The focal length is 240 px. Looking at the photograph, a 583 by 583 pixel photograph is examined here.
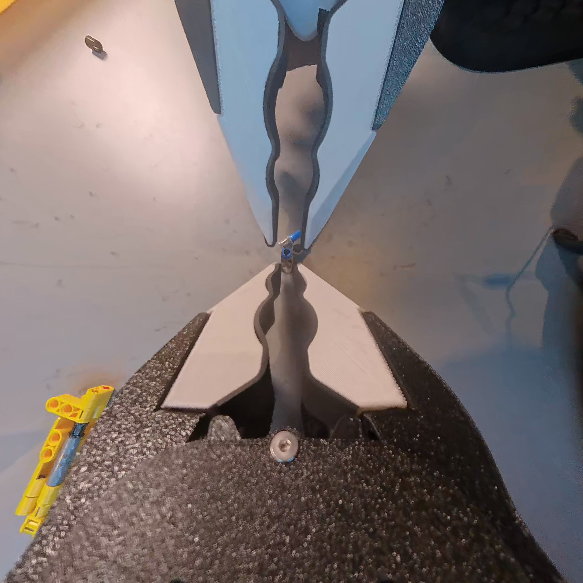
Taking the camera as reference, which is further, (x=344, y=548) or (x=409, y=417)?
(x=409, y=417)

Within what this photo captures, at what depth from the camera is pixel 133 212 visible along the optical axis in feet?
0.548

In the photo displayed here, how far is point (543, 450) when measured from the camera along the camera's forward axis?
5.65 inches

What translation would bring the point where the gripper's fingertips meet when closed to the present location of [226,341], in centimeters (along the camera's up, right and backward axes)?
(-3.1, -2.2, 6.9)

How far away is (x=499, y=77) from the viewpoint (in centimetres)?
18.8

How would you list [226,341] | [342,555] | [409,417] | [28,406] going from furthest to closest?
[28,406] > [226,341] > [409,417] > [342,555]

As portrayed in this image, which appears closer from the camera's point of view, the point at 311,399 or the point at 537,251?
the point at 311,399

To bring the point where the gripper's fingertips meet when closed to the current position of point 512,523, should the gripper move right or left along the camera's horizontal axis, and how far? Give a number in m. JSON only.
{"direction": "right", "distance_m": 0.041}

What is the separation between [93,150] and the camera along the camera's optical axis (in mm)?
174

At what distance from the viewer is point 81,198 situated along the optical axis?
168 millimetres

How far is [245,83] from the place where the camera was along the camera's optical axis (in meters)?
0.098

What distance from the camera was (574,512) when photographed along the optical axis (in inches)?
5.44

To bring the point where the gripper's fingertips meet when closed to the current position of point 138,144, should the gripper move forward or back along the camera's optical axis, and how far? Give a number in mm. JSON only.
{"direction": "forward", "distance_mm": 23}

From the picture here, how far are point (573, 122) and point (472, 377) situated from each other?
20.6 cm

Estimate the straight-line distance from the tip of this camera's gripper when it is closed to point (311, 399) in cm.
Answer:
9.1

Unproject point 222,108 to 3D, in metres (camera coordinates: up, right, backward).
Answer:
(0.077, -0.029, -0.103)

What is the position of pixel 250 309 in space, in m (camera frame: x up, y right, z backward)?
(-0.007, -0.016, -0.098)

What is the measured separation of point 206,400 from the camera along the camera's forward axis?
0.212ft

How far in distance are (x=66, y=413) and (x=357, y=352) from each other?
6.23 inches

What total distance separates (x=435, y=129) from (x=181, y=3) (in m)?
0.173

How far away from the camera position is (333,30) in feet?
0.289

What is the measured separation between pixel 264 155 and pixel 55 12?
249 millimetres

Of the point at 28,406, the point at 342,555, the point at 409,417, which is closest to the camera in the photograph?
the point at 342,555

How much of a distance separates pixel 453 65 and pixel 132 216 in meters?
0.266

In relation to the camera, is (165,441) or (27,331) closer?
(165,441)

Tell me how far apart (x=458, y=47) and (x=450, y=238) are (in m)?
0.149

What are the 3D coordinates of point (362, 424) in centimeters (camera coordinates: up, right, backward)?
(-3.3, 1.8, -6.2)
